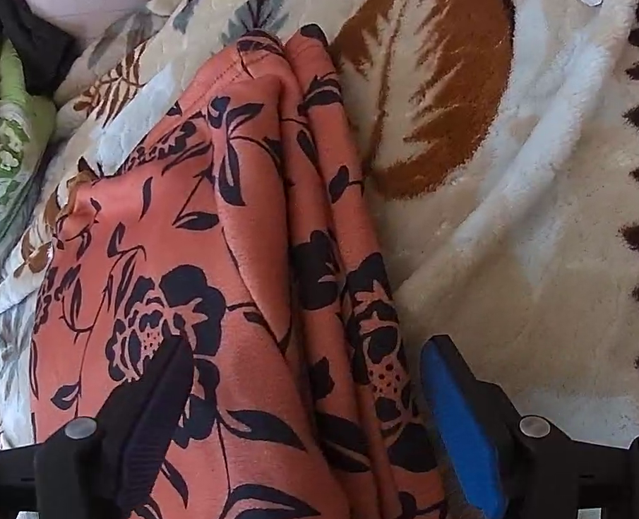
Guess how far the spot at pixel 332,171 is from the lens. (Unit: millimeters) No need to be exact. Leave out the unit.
159
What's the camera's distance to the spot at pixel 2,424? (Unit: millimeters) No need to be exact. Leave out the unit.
400
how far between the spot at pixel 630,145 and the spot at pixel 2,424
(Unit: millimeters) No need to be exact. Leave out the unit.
617
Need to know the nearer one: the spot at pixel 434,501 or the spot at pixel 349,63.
spot at pixel 434,501
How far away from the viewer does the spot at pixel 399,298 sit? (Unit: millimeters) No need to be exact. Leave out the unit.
148
